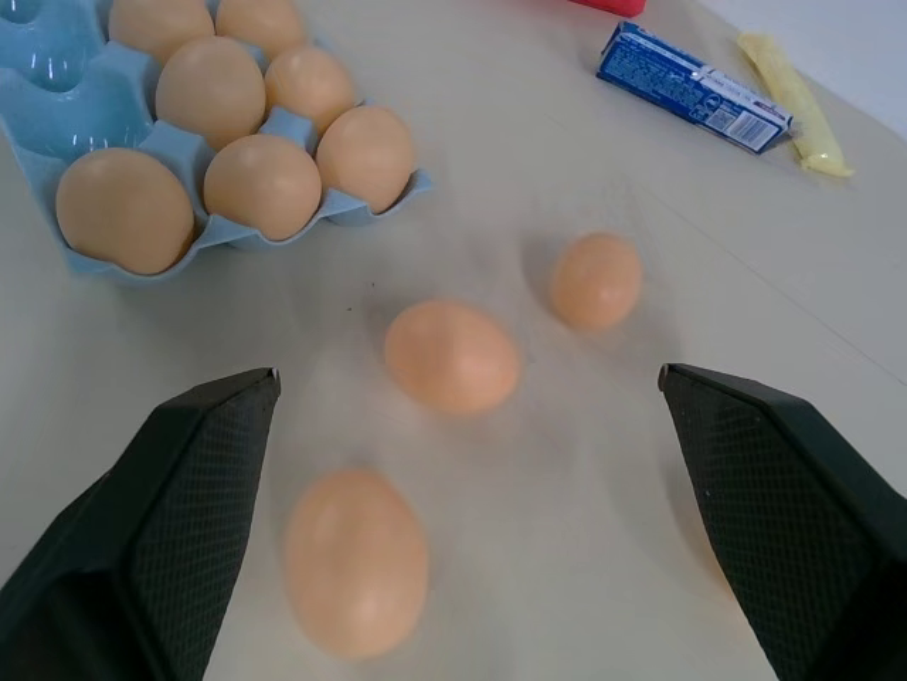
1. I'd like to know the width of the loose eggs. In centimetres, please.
4.5 cm
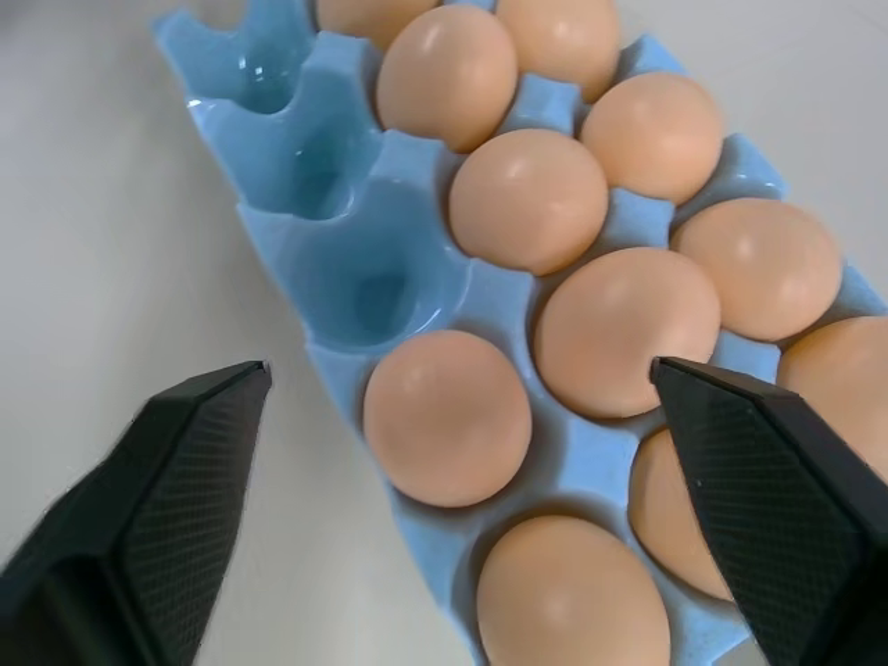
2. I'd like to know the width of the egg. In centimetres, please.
3.4 cm
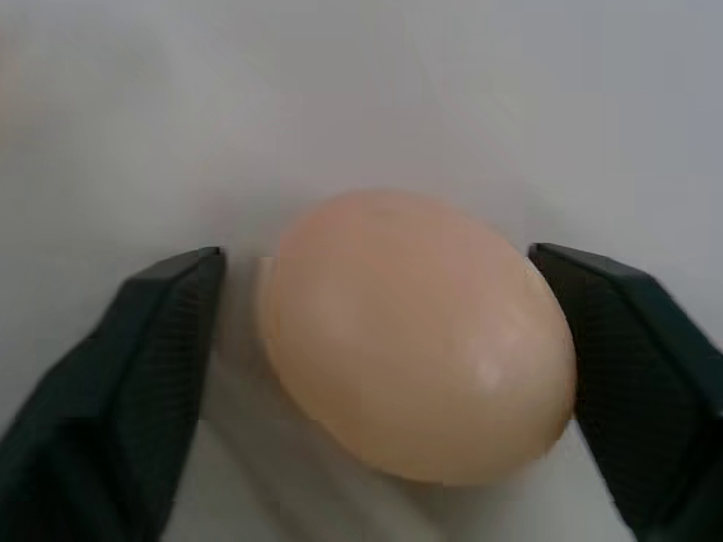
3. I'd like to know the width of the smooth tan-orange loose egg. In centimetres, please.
5.0 cm
